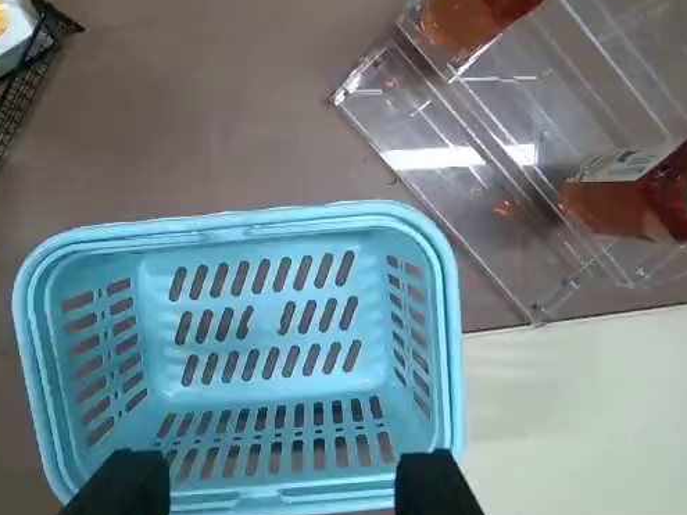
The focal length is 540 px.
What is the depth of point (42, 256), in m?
0.377
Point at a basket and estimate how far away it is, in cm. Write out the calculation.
Pixel: (238, 232)
Opposite edges: (25, 385), (462, 347)
Apparent span = √((462 - 25)² + (385 - 347)²) = 439 px
Physical span ≈ 32.1 cm
Depth = focal length · physical span / apparent span = 540 · 32.1 / 439 = 39.5 cm
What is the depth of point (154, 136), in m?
0.537
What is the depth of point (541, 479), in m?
0.598
